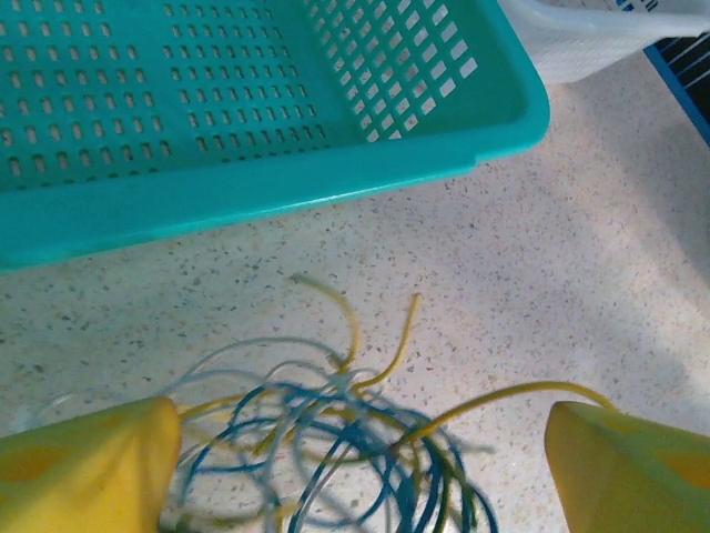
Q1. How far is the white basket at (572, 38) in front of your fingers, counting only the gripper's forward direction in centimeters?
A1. Estimated 21.5 centimeters.

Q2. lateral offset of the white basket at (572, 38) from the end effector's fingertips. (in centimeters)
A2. From here, 12.1 centimeters to the right.

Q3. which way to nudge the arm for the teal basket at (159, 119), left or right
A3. Left!

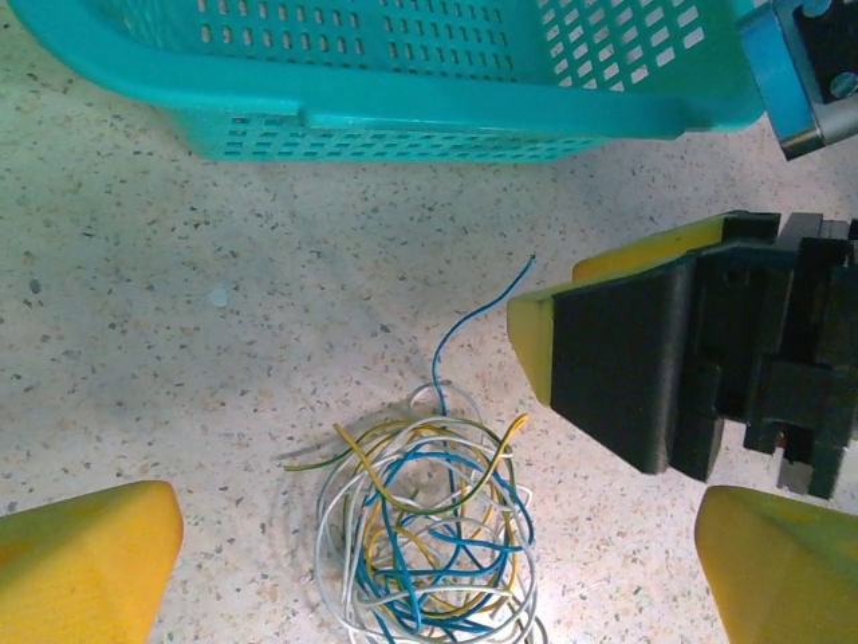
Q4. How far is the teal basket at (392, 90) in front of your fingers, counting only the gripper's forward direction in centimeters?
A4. Estimated 8.9 centimeters.

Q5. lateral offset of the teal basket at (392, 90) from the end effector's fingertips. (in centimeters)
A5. From here, 1.3 centimeters to the left.

